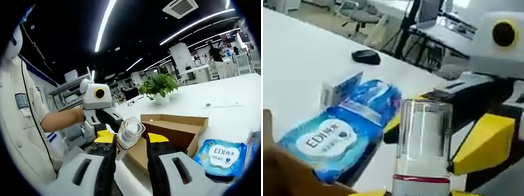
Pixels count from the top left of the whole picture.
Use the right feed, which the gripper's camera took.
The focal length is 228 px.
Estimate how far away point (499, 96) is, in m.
0.199
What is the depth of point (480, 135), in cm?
11.7
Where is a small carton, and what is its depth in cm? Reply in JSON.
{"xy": [339, 88], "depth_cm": 43.7}
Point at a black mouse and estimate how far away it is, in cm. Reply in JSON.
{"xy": [367, 56], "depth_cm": 71.8}
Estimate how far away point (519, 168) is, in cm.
32.1
